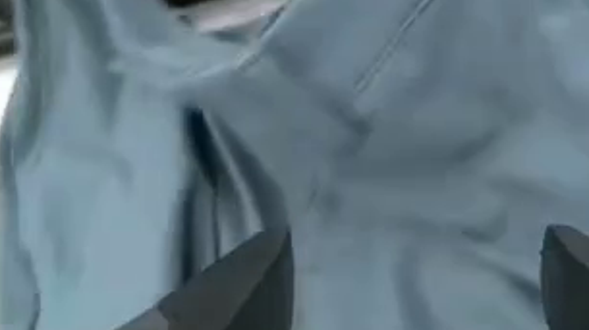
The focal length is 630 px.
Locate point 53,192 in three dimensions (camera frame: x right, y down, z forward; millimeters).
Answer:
(-131, 15, 356)

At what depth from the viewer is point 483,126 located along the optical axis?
271 mm

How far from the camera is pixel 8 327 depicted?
14.02 inches

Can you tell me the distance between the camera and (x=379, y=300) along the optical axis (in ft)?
0.893

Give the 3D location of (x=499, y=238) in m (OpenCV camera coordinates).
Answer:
(0.089, 0.032, 0.262)

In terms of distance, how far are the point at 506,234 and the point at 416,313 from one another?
0.052 m

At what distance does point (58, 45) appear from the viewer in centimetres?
36.6

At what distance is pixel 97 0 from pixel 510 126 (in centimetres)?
23.6

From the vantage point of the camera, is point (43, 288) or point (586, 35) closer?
point (586, 35)

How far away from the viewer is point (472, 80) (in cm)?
27.0

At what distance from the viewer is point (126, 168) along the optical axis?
1.091 ft

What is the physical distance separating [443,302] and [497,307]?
23mm

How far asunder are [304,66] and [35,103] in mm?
177

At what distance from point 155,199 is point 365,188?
0.105 meters

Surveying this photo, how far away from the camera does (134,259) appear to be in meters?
0.314

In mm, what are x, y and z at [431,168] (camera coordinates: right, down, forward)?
(63, 2, 281)

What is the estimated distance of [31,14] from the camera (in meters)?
0.371

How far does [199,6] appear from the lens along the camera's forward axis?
17.11 inches

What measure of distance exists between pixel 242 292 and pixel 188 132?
243 mm
